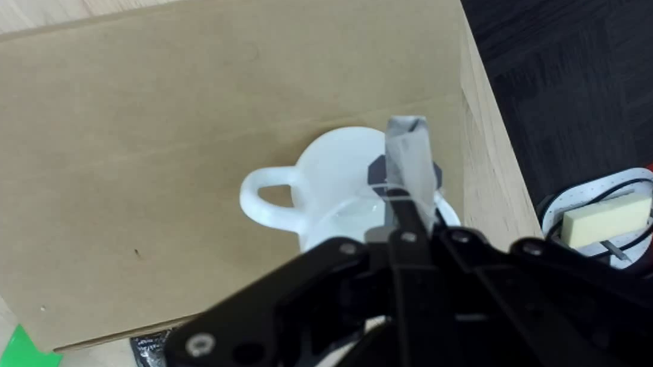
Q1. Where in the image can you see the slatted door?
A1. Not visible.

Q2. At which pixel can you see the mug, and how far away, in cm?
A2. (340, 152), 23.6 cm

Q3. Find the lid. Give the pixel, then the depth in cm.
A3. Not in the image.

